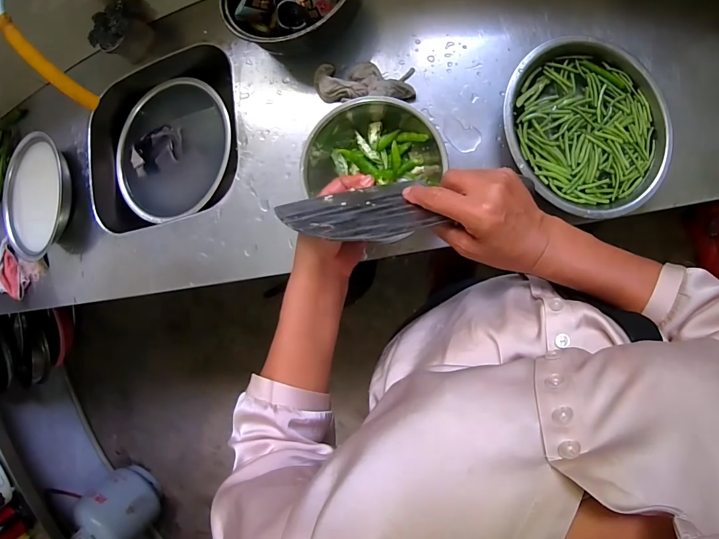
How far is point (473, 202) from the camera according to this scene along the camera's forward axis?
12.34 inches

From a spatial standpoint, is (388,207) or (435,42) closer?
(388,207)

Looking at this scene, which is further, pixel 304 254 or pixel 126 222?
pixel 126 222

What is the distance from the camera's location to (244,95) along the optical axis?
60.5 centimetres

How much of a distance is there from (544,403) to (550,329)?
0.326ft

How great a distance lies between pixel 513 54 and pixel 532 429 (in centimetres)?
55.3

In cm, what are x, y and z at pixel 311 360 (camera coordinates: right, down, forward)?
(-4.9, 9.0, 39.6)

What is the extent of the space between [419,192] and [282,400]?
23.6 cm

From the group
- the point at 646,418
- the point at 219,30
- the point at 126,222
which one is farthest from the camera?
the point at 126,222

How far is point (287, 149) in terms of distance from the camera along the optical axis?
23.82 inches

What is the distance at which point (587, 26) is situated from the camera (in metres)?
0.50

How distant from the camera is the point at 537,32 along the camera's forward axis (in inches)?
20.35

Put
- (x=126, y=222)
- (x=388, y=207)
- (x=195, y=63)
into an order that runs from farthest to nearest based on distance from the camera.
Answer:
(x=126, y=222)
(x=195, y=63)
(x=388, y=207)

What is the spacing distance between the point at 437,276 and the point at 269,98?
0.85 metres

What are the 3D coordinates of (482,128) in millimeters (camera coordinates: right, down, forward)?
(176, -204, 545)

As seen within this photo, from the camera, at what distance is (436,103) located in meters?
0.55

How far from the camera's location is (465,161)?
0.55m

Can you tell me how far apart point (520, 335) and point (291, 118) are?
19.03 inches

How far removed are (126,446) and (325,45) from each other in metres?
1.94

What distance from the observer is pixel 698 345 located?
19.0 centimetres

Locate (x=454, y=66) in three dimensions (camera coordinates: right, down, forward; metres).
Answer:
(0.136, -0.304, 0.544)

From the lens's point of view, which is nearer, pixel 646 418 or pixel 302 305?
pixel 646 418

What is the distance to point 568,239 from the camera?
0.33 m
